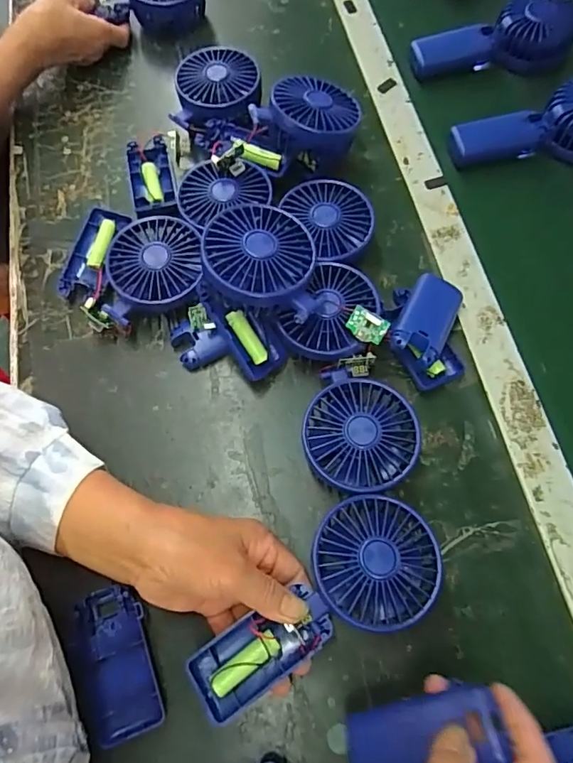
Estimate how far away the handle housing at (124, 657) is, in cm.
35.2
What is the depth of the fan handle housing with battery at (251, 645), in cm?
32.4
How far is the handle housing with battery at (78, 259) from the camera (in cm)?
47.1
